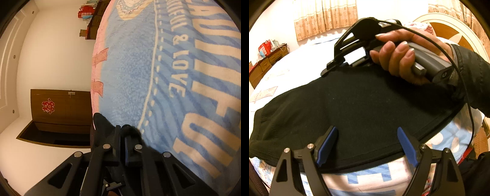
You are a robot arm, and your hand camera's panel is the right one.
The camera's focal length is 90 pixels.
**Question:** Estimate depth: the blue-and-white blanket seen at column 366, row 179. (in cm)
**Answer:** 8.1

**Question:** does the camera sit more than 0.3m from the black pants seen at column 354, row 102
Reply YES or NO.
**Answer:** NO

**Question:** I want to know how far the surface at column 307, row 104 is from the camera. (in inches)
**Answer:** 4.8

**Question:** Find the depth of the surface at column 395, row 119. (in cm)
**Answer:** 12.0

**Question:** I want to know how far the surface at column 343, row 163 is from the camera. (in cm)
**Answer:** 8.8

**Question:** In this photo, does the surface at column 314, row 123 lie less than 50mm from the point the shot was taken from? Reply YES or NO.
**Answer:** NO

